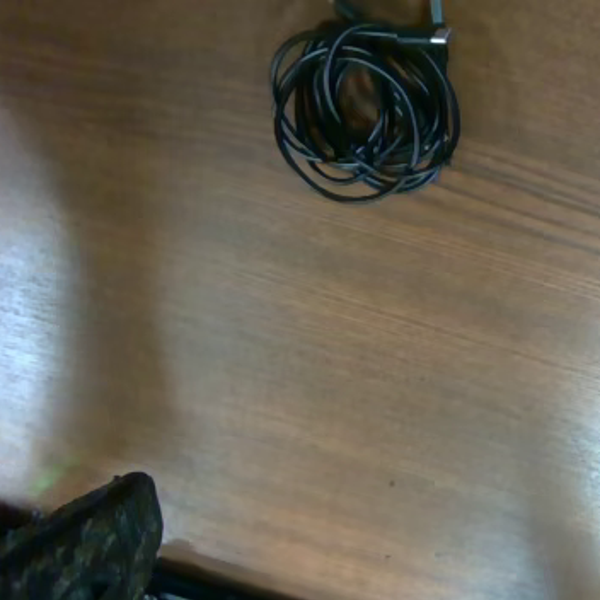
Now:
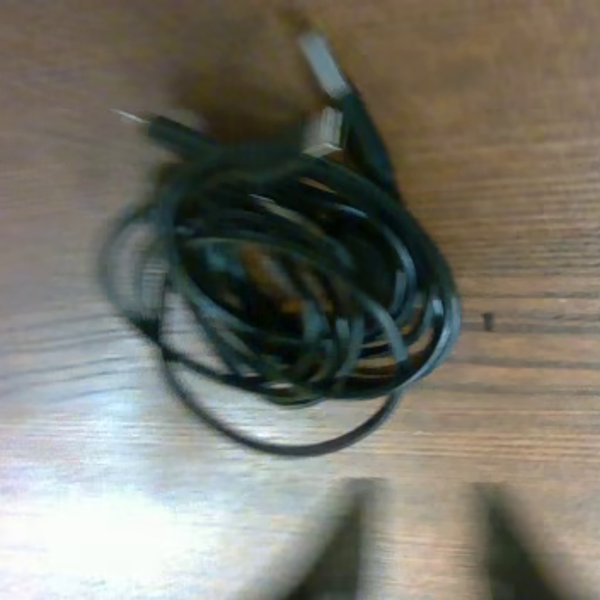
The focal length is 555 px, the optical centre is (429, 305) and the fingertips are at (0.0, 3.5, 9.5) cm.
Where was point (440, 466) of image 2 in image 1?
[388, 246]
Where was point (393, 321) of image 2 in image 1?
[419, 139]
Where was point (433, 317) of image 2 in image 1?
[438, 147]
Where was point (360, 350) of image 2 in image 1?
[391, 151]
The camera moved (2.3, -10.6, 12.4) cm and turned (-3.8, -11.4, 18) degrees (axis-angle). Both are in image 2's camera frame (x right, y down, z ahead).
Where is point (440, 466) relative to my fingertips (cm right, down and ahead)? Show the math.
In image 1: (388, 246)
Lens distortion: small
With the camera's turn undone = (388, 246) rotated by (3.8, 11.4, -18) degrees = (475, 207)
Shift in y = 207 - 466 = -259 px
Pixels from centre = 207 - 305 = -98 px
Depth = (focal length * move down - pixels from centre * move ahead) / shift = (555 * (-10.6) - (-98) * 12.4) / (-259) = (-5883 - (-1215.2)) / (-259) = -4667.8 / (-259) = 18.0 cm
Right of the camera = (x - centre x) * depth / focal length = (440 - 429) * 18.0 / 555 = 0.4 cm
Down from the camera = (y - centre y) * depth / focal length = (466 - 305) * 18.0 / 555 = 5.2 cm
Offset = (right, down, depth) - fingertips = (0.4, 5.2, 18.0) - (0.0, 3.5, 9.5) = (0.4, 1.7, 8.5) cm
Between the fingers? no
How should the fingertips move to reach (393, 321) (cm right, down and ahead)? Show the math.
In image 1: (419, 139)
Lens distortion: small
With the camera's turn undone = (419, 139) rotated by (3.8, 11.4, -18) degrees = (471, 91)
Shift in y = 91 - 321 = -230 px
Pixels from centre = 91 - 305 = -214 px
Depth = (focal length * move down - pixels from centre * move ahead) / shift = (555 * (-10.6) - (-214) * 12.4) / (-230) = (-5883 - (-2653.6)) / (-230) = -3229.4 / (-230) = 14.0 cm
Right of the camera = (x - centre x) * depth / focal length = (393 - 429) * 14.0 / 555 = -0.9 cm
Down from the camera = (y - centre y) * depth / focal length = (321 - 305) * 14.0 / 555 = 0.4 cm
Offset = (right, down, depth) - fingertips = (-0.9, 0.4, 14.0) - (0.0, 3.5, 9.5) = (-0.9, -3.1, 4.5) cm
Between the fingers? no
